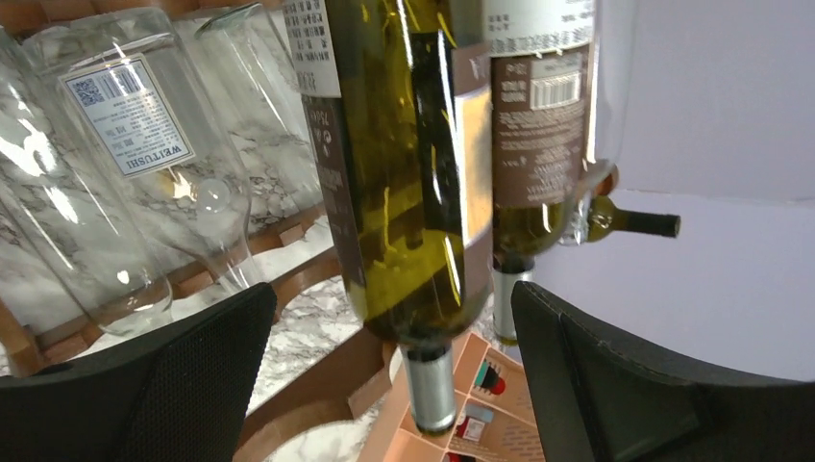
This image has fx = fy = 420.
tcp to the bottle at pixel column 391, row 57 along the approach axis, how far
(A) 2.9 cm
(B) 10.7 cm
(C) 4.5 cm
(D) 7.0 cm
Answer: (C) 4.5 cm
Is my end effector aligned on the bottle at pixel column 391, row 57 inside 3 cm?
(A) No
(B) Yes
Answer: (A) No
